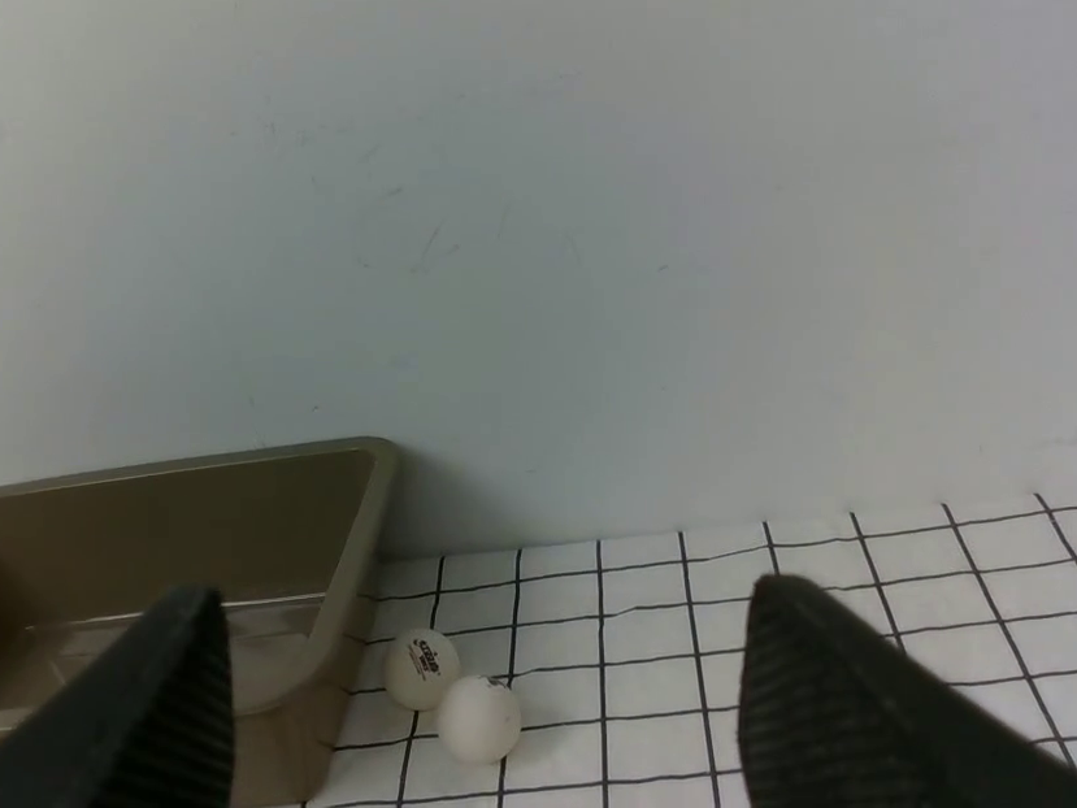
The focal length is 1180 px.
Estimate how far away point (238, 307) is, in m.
0.67
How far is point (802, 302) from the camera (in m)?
0.61
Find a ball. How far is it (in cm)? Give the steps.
Pixel: (478, 719)
Edge pixels: (437, 719), (520, 719)
Size in pixels = 520 - 437 = 83 px
Actual size: about 3.9 cm
Distance from the camera = focal length * actual size / size in pixels = 1180 * 3.9 / 83 = 55.4 cm
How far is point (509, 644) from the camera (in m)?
0.63
